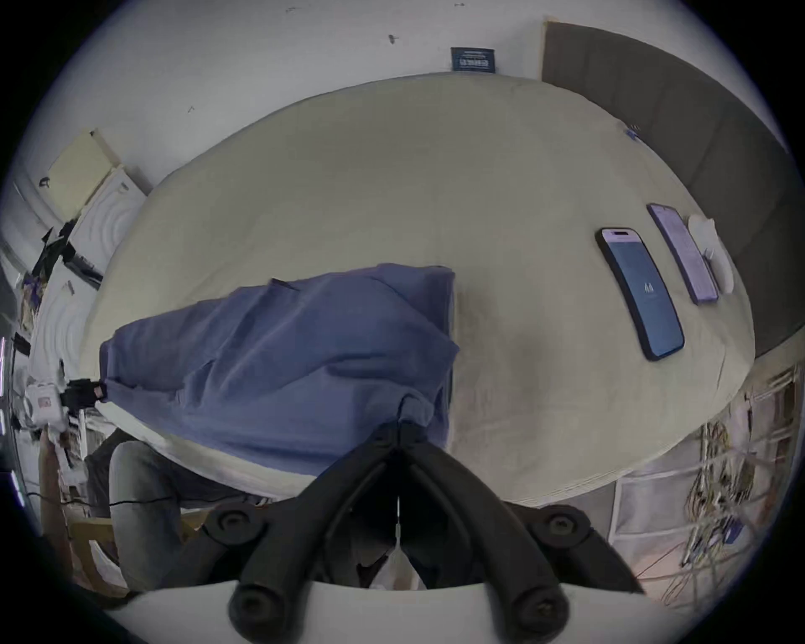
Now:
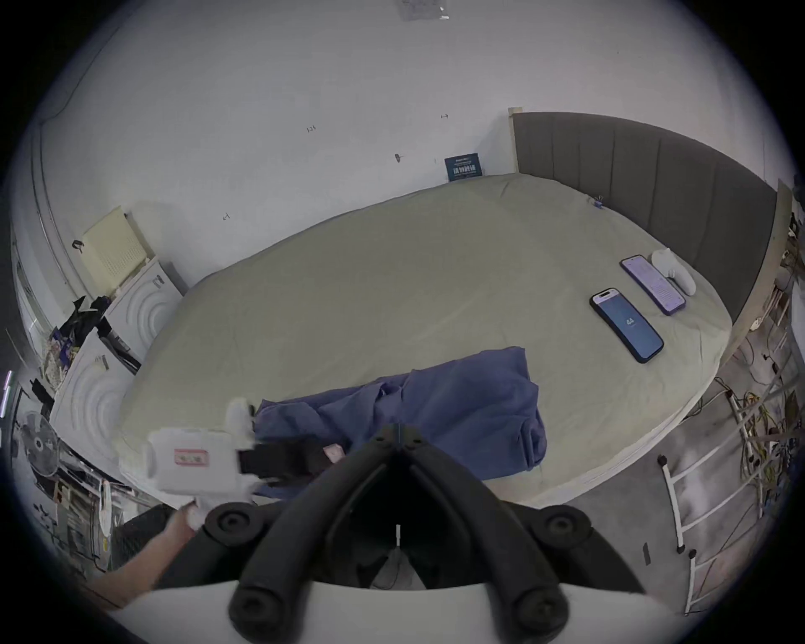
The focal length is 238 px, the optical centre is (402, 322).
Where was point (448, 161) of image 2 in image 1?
[455, 50]
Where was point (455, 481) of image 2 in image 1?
on the gripper
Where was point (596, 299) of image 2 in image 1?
[607, 236]
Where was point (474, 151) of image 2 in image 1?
[491, 47]
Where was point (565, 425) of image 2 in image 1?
[497, 427]
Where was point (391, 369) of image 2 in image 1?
[274, 275]
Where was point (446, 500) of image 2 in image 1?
on the gripper
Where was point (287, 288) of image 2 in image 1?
[224, 176]
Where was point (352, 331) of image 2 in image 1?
[256, 223]
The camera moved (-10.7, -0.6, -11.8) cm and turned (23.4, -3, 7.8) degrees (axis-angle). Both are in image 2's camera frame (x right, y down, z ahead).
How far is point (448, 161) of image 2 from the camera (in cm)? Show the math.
Same point in image 1: (455, 50)
Lens distortion: too large to triangulate
Depth ≈ 98.6 cm
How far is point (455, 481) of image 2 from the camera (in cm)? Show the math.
Same point in image 1: it moves with the camera, so can't triangulate
Depth ≈ 6.2 cm
